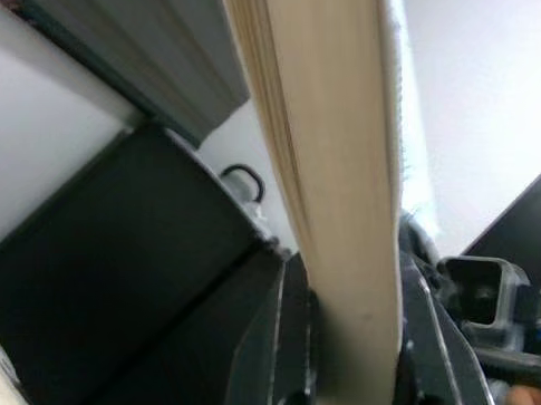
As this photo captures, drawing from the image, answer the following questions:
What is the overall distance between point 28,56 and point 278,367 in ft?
3.127

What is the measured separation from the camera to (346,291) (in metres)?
0.075

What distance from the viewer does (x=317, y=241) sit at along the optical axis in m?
0.075

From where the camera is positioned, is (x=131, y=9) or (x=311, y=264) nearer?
(x=311, y=264)

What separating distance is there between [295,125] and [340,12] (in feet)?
0.059

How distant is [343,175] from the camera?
0.225 feet

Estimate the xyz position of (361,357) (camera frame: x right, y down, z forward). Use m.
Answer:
(0.016, 0.026, 0.077)

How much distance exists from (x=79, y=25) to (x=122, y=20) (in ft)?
0.245

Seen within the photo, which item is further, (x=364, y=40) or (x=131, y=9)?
(x=131, y=9)

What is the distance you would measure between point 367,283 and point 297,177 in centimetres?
2.0

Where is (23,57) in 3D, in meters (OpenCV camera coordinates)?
(-0.453, -0.268, 0.855)

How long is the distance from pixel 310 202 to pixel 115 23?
2.951 feet

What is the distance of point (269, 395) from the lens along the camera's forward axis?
0.066 metres

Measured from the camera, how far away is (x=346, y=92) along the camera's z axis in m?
0.065

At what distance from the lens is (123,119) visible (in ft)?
3.544

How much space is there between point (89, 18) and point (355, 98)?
0.892 m

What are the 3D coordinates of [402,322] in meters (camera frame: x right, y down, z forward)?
(0.021, 0.019, 0.073)

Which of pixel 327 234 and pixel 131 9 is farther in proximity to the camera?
pixel 131 9

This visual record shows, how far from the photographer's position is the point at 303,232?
76 millimetres

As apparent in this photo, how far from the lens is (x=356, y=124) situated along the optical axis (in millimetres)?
66

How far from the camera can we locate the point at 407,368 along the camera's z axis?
0.224 feet
